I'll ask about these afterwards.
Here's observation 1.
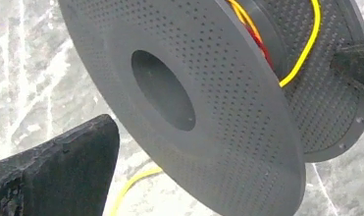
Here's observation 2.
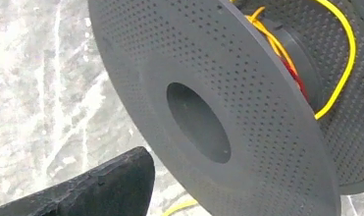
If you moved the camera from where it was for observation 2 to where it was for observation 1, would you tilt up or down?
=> down
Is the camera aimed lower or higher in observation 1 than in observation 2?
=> lower
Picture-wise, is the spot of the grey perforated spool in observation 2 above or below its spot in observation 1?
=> below
